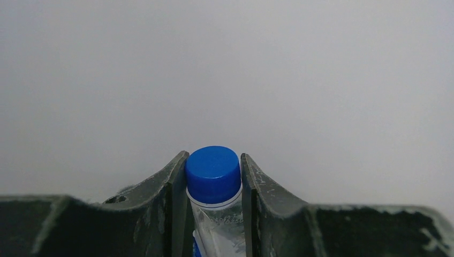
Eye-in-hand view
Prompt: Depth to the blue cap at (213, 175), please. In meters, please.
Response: Approximately 0.11 meters.

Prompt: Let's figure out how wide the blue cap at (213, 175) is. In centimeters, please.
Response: I'd estimate 3 centimeters.

